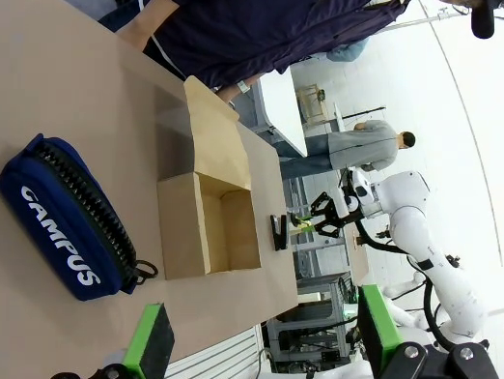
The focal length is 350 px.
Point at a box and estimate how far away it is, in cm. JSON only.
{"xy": [186, 202], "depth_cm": 59.6}
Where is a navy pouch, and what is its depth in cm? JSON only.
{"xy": [47, 185], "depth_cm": 31.4}
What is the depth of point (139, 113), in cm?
61.1
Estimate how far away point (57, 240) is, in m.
0.346
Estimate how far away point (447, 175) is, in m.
3.850
